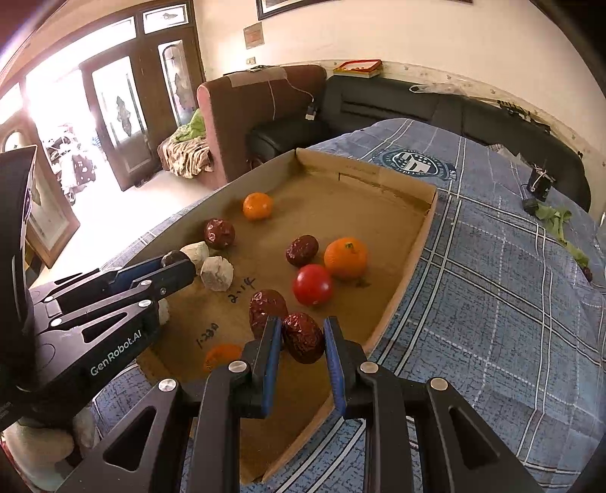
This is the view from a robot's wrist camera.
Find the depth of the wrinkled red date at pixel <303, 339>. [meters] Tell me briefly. The camera is separated from the wrinkled red date at pixel <303, 339> by 0.111 m.
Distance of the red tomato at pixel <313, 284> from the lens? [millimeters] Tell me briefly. In camera coordinates, the red tomato at pixel <313, 284> has a depth of 158 mm.
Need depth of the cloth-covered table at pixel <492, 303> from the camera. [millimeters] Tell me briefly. The range from the camera to the cloth-covered table at pixel <492, 303> is 156 mm.
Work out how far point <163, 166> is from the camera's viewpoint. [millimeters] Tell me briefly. The estimated depth of point <163, 166> from the camera is 2239 mm.
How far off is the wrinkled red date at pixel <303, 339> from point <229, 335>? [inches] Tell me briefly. The distance of point <229, 335> from the wrinkled red date at pixel <303, 339> is about 2.9 in.
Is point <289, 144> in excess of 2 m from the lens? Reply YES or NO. NO
